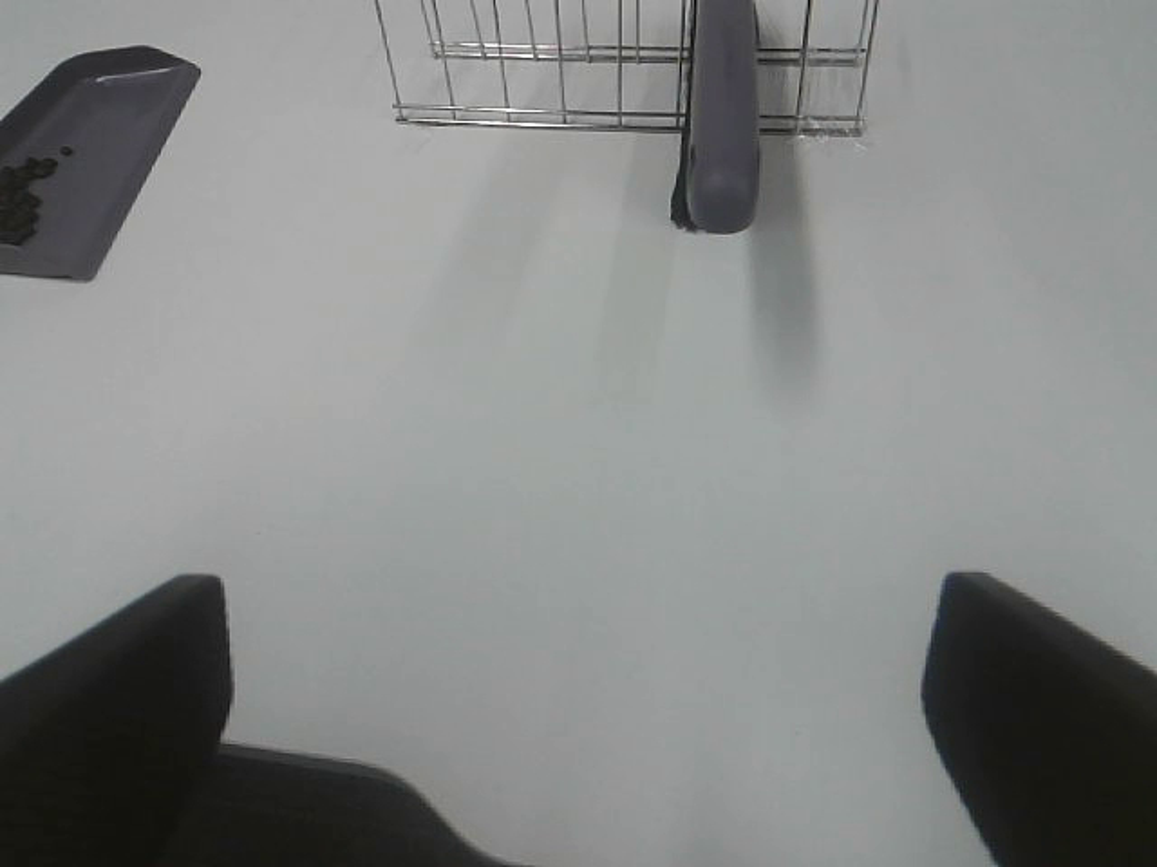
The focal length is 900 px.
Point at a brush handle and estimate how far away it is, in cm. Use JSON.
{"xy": [725, 100], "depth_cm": 34.2}
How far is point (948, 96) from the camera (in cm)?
56.4
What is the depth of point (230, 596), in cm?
37.5
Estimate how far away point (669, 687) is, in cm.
34.0
